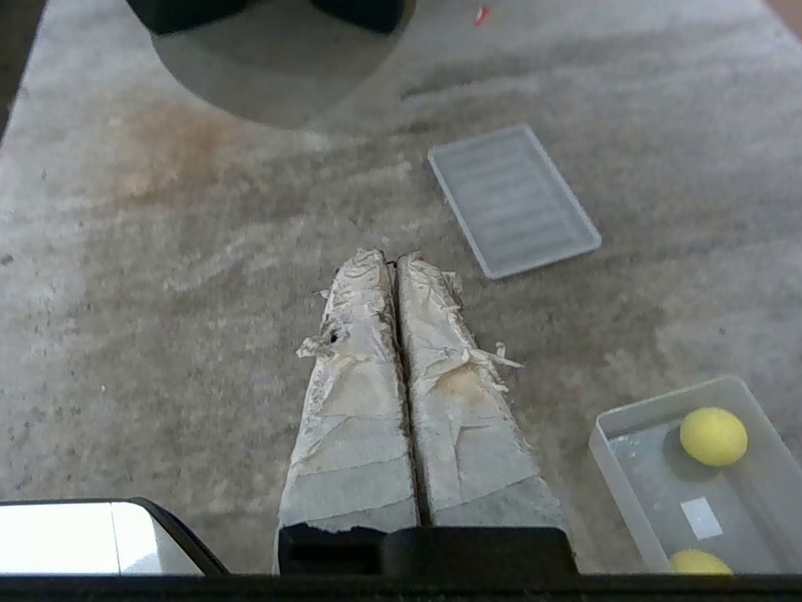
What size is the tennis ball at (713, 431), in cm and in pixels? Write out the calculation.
Real size ~ 6.6 cm
Edge pixels: (713, 407), (713, 466)
Size in the image = 466 - 407 = 59 px
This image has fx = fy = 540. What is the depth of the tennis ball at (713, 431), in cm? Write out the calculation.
Depth = focal length * real size / size in the image = 540 * 6.6 / 59 = 60.4 cm
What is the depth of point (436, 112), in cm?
97.5
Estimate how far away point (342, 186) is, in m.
0.916
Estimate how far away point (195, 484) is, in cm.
70.0
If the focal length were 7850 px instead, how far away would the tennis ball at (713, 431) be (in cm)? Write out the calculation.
Depth = focal length * real size / size in the image = 7850 * 6.6 / 59 = 878.1 cm
